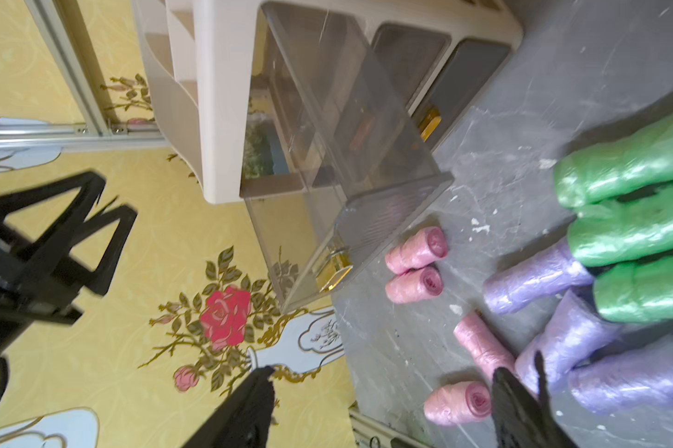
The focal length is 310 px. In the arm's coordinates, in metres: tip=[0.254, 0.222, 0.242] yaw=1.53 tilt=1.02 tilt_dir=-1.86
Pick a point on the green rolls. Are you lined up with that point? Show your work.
Green rolls: at (669, 220)
Where the gripper would land, going straight down: (643, 247)
Error right in the image ~ 0.010 m
Error up in the image ~ 0.020 m
Image right, in the arm's axes = (cos(yaw), sin(yaw)) = (cos(1.53), sin(1.53)) = (0.041, 0.999)
Image up, in the arm's axes = (-sin(yaw), cos(yaw)) = (-0.999, 0.041)
Move = error right * image right + error up * image up = 0.010 * (0.041, 0.999) + 0.020 * (-0.999, 0.041) = (-0.020, 0.011) m
Target = tip + move = (0.254, 0.222) + (-0.020, 0.011) = (0.234, 0.233) m
Distance to move = sqrt((-0.020)**2 + 0.011**2) = 0.023 m
Lined up (within 0.02 m)? 0.023 >= 0.02, so no
